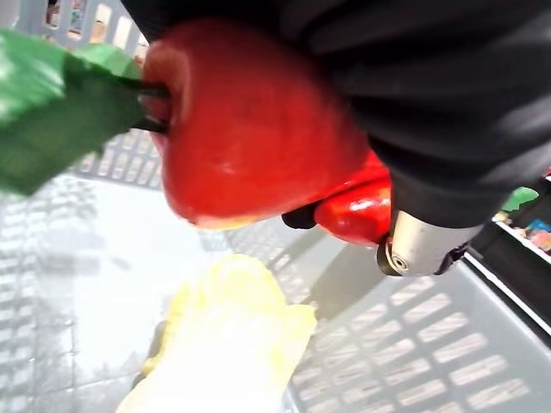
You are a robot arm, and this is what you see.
distance camera pixel <173, 70> 7.2 centimetres
Depth to pixel <471, 197>, please. 6.9 centimetres
What's the range from the camera to pixel <398, 188>? 8.3 centimetres
Which is closer to the camera if you compare pixel <526, 44> and pixel <204, 137>? Pixel <526, 44>
What distance separates pixel <329, 138> from the camera? 8.1 centimetres
Report the depth value at pixel <9, 100>. 4.6 centimetres
